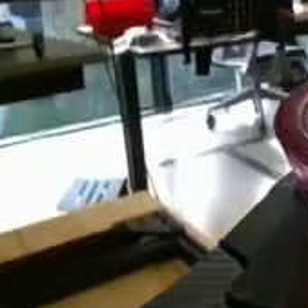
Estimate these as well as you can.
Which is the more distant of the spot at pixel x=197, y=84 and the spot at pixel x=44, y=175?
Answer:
the spot at pixel x=197, y=84
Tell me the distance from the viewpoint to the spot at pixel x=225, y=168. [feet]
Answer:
10.0 ft
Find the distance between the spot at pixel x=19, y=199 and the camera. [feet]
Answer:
9.5 ft
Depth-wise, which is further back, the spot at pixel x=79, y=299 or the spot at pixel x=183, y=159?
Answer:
the spot at pixel x=183, y=159
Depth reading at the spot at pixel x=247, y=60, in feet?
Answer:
11.5 ft
